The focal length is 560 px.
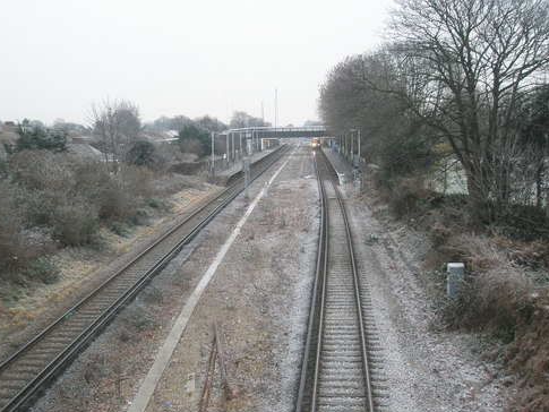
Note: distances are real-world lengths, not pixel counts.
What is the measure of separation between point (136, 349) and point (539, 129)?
19194 mm

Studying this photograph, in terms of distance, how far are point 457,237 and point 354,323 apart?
556 cm

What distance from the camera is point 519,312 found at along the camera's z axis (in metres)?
10.8

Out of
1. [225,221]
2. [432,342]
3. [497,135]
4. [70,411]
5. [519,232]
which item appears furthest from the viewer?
[225,221]

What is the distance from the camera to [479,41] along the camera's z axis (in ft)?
73.1

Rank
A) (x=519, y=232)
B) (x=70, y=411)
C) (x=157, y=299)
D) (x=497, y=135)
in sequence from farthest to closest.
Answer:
(x=497, y=135) → (x=519, y=232) → (x=157, y=299) → (x=70, y=411)

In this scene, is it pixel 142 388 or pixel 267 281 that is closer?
pixel 142 388

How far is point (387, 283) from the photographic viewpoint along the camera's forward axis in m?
16.6

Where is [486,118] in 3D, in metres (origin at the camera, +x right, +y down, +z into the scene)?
(8.75, -3.63, 23.90)

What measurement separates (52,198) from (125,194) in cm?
604

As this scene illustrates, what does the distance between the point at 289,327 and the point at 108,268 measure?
780cm

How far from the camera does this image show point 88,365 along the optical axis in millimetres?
10521

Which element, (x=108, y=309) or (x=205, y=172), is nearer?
(x=108, y=309)

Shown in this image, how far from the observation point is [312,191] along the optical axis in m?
40.5

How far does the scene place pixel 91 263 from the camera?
18.7m

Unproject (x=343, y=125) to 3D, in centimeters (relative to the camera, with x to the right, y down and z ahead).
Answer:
(620, -730, 5139)

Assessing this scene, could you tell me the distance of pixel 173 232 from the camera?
2405 cm

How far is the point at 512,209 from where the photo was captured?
1887cm

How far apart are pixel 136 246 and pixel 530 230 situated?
14.1 meters

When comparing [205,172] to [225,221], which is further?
[205,172]

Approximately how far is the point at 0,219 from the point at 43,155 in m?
8.02

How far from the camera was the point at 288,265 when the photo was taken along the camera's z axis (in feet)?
61.1

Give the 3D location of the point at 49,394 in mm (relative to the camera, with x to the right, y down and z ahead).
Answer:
(-3855, 3227, 9390)
